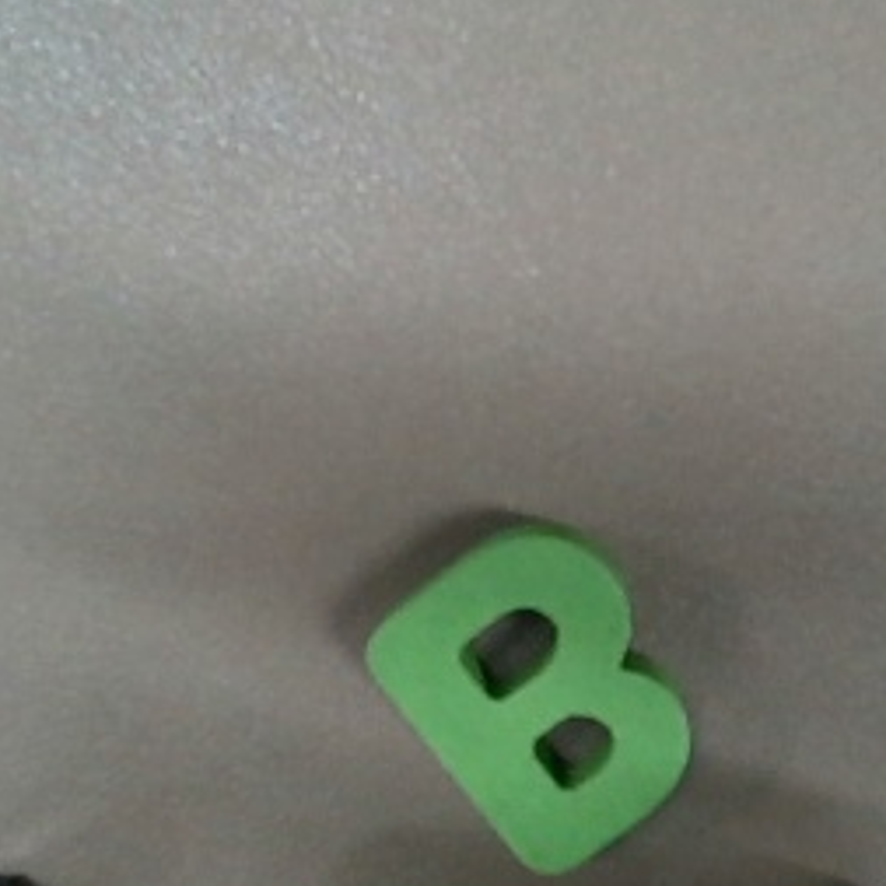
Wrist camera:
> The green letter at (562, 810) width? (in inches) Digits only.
1.2
